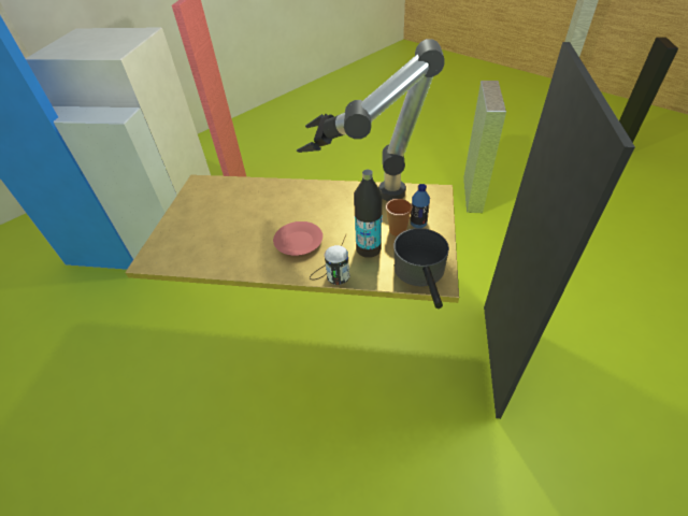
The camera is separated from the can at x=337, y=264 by 1.3 metres.
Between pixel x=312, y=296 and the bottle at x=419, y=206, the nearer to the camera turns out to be the bottle at x=419, y=206.
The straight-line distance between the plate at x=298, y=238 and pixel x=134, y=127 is 1.0 metres.
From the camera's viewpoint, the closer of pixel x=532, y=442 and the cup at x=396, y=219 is the cup at x=396, y=219.
